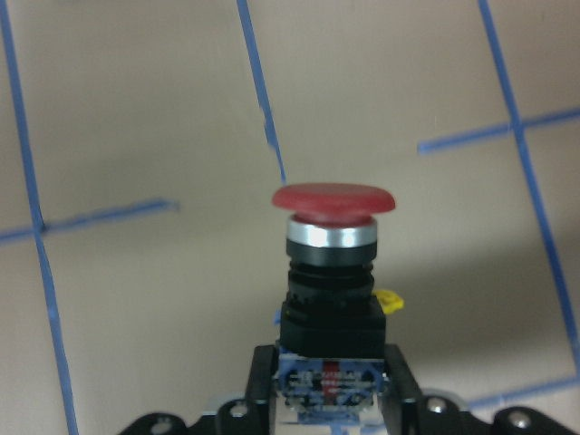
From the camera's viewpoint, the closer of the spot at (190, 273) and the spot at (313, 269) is the spot at (313, 269).
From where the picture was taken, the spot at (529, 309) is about 39.8 cm away.
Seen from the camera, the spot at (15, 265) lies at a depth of 40.3 cm.
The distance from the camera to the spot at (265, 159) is 41.2 cm.
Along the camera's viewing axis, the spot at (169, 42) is 42.3 cm out.
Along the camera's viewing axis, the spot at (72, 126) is 41.5 cm out.
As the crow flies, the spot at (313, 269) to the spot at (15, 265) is 38.7 cm.
